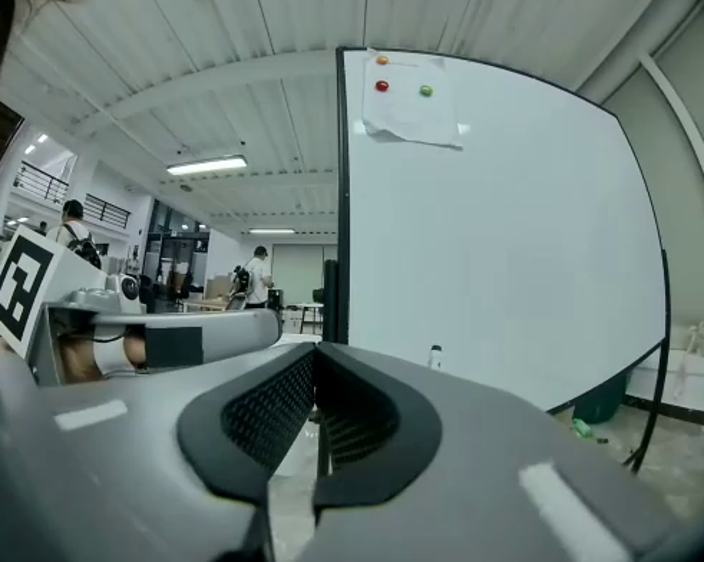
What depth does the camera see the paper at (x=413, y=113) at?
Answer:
14.1 in.
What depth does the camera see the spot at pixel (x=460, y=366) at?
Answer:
13.5 in.
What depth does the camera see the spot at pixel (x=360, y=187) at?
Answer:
13.6 in.
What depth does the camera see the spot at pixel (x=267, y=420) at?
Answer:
3.0 in.
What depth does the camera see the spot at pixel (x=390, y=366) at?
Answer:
3.7 in.
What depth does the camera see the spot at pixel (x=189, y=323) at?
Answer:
3.7 in.
